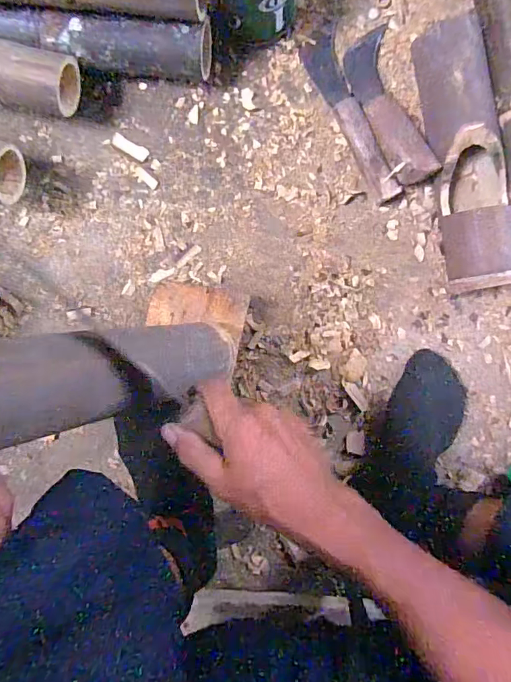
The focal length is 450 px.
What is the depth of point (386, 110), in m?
0.543
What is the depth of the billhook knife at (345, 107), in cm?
54.8
